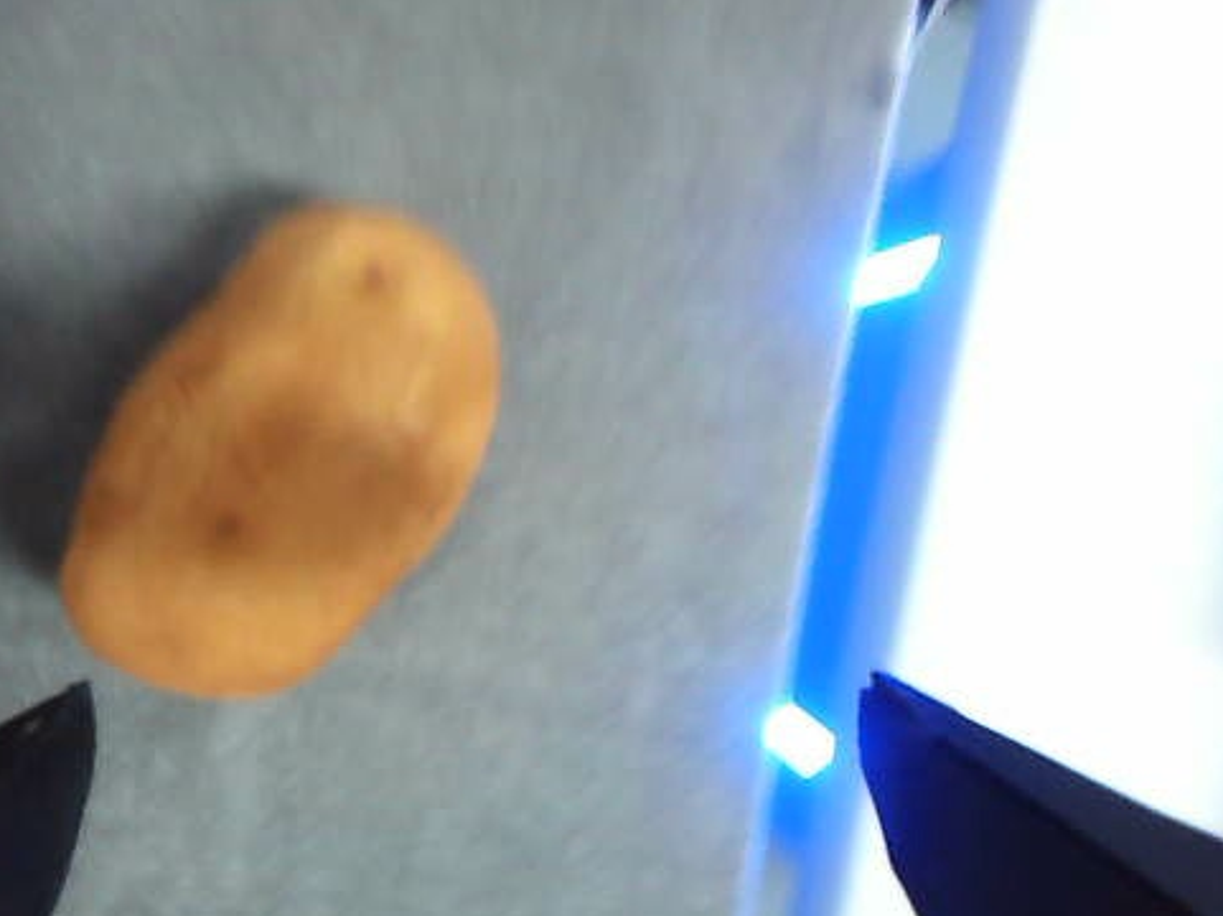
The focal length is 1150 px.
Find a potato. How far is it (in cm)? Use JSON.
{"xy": [288, 459], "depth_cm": 19.6}
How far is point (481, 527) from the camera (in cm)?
24.6
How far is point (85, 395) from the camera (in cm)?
23.0
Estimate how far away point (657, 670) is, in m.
0.256
